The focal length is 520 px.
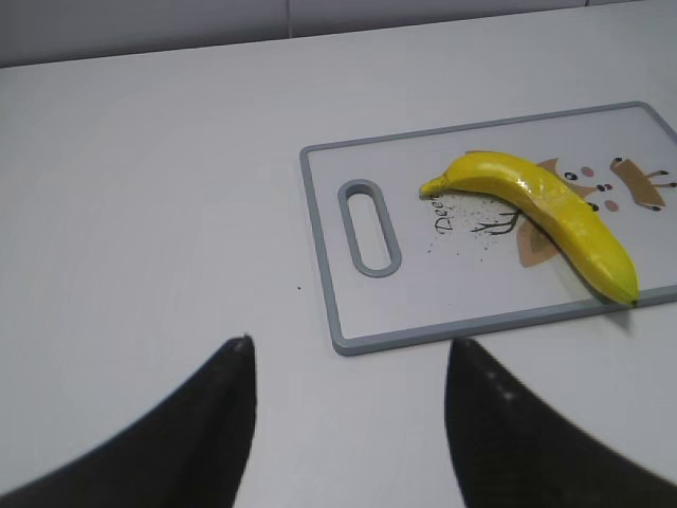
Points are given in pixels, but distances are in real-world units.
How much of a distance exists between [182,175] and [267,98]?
14.2cm

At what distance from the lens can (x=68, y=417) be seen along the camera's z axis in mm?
357

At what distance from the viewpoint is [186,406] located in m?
0.086

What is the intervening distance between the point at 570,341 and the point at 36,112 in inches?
23.28

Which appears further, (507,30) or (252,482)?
(507,30)

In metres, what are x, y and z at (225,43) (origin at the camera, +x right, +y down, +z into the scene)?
(-0.151, -0.256, 0.685)

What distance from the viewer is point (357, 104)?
22.53 inches

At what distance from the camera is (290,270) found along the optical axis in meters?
0.429

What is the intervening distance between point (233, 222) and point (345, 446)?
0.221m

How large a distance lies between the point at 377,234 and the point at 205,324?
0.159 metres

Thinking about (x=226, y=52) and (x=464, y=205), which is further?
(x=226, y=52)

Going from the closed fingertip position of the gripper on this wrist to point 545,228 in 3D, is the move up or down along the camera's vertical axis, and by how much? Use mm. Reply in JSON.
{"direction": "up", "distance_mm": 41}

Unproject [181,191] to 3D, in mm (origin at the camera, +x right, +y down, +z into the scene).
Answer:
(-152, -45, 496)

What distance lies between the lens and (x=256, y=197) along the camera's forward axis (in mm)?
486

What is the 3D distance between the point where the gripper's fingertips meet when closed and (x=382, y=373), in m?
0.257

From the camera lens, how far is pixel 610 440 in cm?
33.1

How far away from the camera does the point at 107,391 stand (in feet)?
1.207

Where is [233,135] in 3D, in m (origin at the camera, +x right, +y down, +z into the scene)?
(-0.113, -0.108, 0.546)

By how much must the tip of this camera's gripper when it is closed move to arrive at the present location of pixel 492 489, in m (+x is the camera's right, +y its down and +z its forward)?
(0.023, 0.010, -0.032)

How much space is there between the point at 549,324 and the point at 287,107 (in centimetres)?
35.3

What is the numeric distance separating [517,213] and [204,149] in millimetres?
312

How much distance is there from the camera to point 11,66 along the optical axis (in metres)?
0.665

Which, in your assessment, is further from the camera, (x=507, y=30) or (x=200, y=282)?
(x=507, y=30)

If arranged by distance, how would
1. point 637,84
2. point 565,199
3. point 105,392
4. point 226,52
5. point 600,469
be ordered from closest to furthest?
point 600,469 → point 105,392 → point 565,199 → point 637,84 → point 226,52

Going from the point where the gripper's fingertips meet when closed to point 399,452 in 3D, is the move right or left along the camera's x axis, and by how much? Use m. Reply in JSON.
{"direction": "right", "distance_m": 0.035}

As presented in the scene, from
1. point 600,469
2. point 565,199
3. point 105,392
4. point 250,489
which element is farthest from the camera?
point 565,199

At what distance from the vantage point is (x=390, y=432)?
34.1 cm
